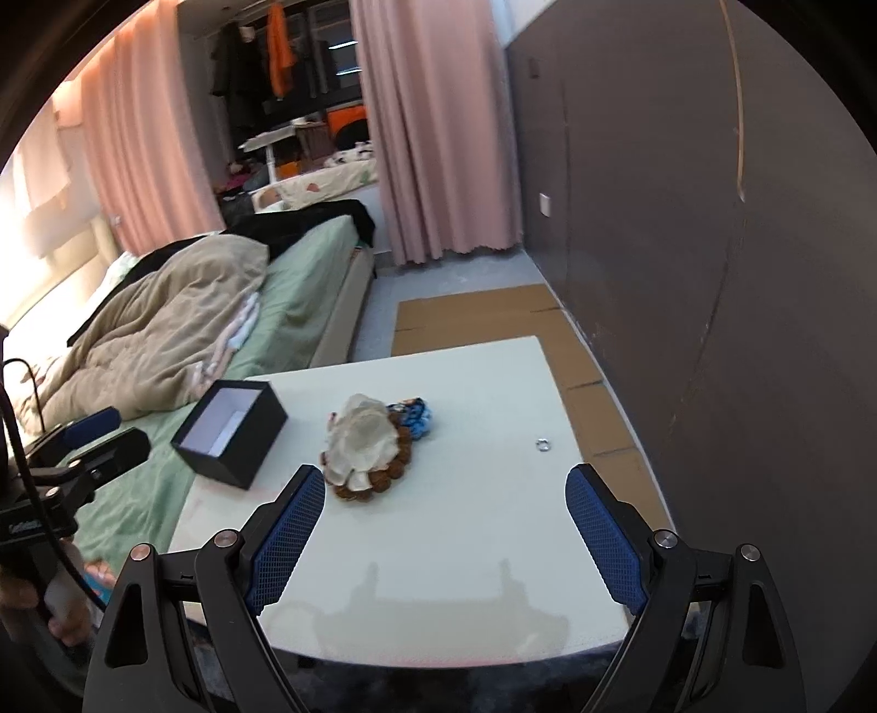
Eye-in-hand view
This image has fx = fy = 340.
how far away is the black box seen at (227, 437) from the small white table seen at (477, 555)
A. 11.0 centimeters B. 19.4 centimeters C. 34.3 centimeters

C

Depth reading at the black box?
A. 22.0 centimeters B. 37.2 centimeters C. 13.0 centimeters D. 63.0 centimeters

B

